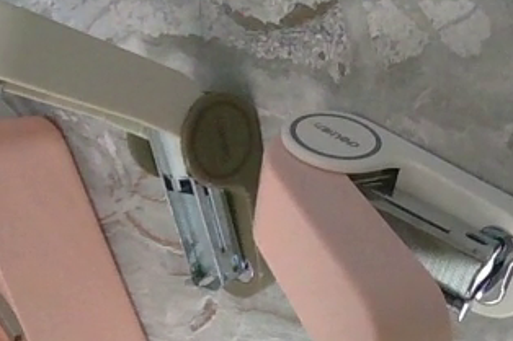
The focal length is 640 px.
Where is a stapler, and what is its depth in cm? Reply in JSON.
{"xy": [384, 242], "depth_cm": 11.8}
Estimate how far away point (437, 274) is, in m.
0.137
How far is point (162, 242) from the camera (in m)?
0.233
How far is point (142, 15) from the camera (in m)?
0.199
